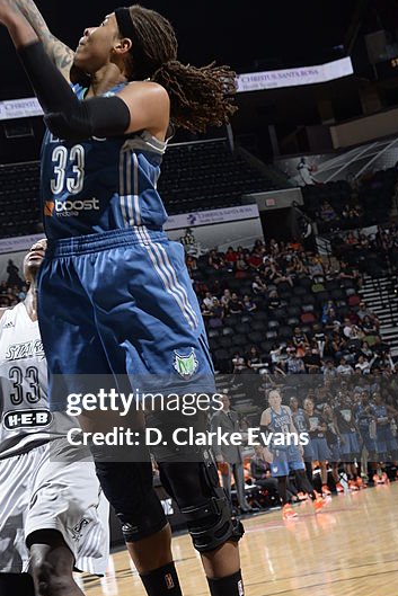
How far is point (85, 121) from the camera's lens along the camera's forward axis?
328 cm

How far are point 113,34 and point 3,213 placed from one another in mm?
24684

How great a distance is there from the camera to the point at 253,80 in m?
29.6

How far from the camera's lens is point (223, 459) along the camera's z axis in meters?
16.2

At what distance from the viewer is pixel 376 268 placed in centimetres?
2750

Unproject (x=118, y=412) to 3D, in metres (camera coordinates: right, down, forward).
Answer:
(-0.26, 0.37, 3.59)

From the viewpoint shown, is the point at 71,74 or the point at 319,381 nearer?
the point at 71,74

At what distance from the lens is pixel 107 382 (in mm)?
3594

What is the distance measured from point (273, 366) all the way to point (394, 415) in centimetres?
299

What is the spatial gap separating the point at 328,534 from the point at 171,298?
926cm

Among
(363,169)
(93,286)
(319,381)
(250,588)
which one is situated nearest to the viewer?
(93,286)

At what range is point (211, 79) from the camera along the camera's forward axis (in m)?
3.99

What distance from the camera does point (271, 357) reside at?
71.2 ft

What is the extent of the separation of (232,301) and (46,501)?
2040cm

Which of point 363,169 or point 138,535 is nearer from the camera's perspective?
point 138,535

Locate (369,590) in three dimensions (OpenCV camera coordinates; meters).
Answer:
(1.13, 1.95, 7.59)

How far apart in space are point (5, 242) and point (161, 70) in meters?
23.3

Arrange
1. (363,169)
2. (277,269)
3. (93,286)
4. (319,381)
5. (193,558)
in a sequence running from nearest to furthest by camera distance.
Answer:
(93,286), (193,558), (319,381), (277,269), (363,169)

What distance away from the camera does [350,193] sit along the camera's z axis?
31375 mm

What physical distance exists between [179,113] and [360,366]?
17201mm

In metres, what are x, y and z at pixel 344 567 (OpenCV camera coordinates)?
(1.18, 2.18, 9.21)

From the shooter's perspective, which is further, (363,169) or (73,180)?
(363,169)

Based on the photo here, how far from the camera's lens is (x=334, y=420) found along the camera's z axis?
1761cm
